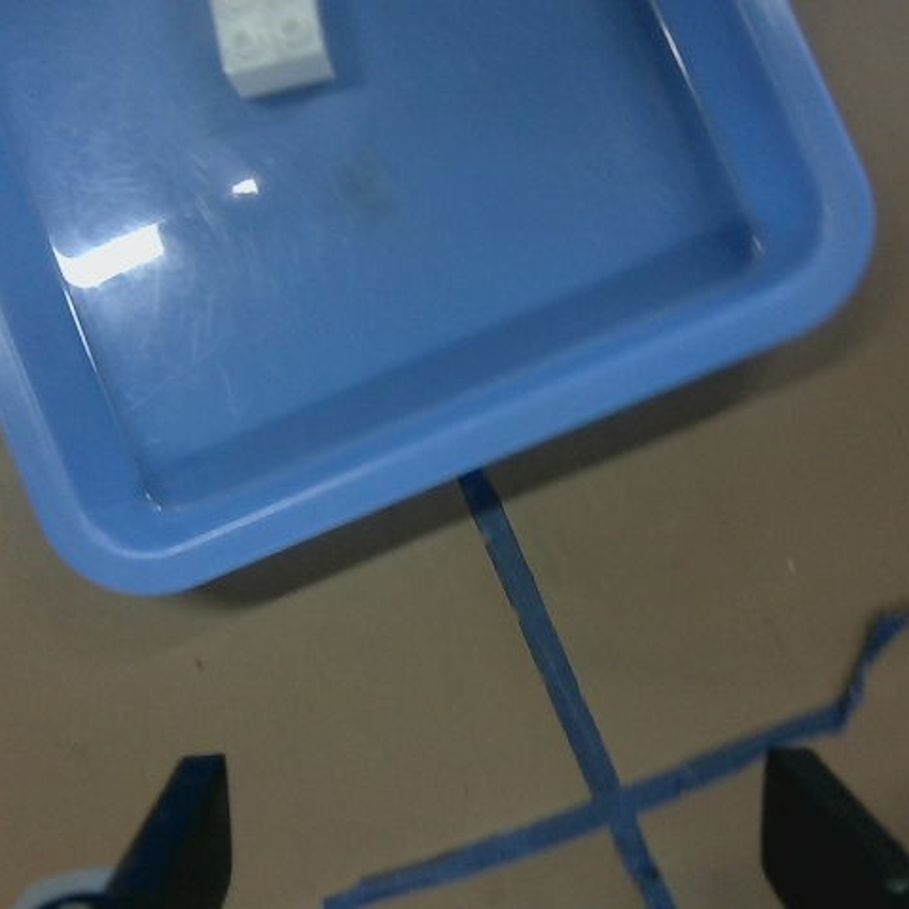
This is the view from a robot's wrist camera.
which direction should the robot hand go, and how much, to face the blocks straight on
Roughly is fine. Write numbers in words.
sixty-one millimetres left; one hundred seventy-nine millimetres up
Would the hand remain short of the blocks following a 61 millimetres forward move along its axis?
yes
